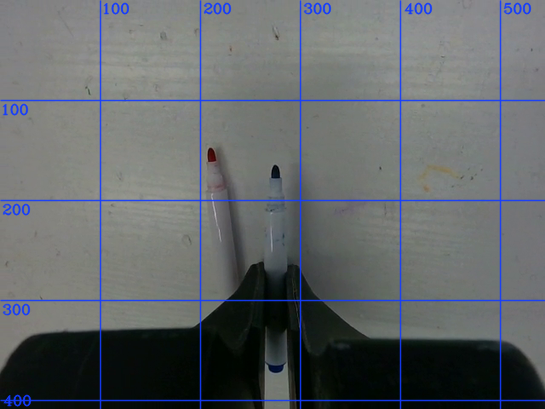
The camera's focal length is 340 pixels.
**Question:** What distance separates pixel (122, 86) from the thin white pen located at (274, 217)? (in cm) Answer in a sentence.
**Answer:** Going straight from pixel (122, 86) to the thin white pen located at (274, 217) covers 8.3 cm.

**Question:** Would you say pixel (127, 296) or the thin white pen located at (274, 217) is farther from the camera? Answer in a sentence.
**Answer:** When pixel (127, 296) and the thin white pen located at (274, 217) are compared by camera distance, the farther is pixel (127, 296).

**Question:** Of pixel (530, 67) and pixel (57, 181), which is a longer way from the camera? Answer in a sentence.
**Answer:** Depth comparison of pixel (530, 67) and pixel (57, 181): the farther is pixel (57, 181).

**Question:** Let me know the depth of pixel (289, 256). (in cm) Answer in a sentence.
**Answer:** The range from the camera to pixel (289, 256) is 15.0 cm.

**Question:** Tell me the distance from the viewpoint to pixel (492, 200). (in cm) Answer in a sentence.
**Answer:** From the viewpoint of this photo, pixel (492, 200) is 13.2 cm away.

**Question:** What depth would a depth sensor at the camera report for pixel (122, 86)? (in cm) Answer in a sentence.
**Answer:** Measured from the camera, pixel (122, 86) is 13.6 cm away.

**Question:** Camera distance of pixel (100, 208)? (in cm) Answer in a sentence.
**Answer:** In camera coordinates, pixel (100, 208) has a depth of 15.4 cm.

